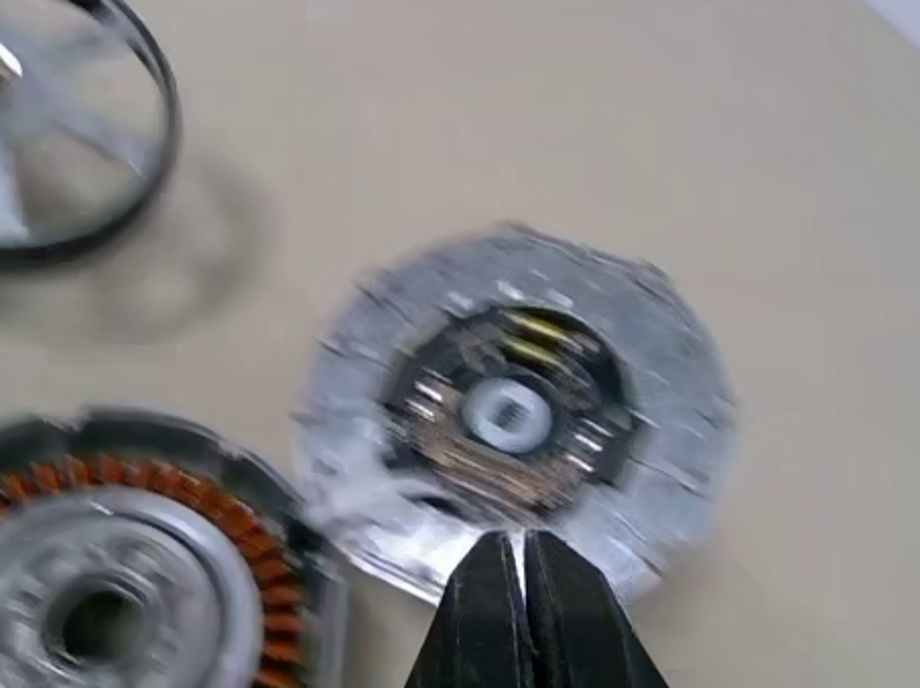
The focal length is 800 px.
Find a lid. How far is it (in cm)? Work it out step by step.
Pixel: (516, 413)
Endpoints: (299, 415), (733, 411)
Apparent size = √((733 − 299)² + (415 − 411)²) = 434 px
Real size ≈ 8.9 cm
Depth = focal length × real size / apparent size = 800 × 8.9 / 434 = 16.4 cm
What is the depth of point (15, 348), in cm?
19.6
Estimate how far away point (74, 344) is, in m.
0.20
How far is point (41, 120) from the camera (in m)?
0.20
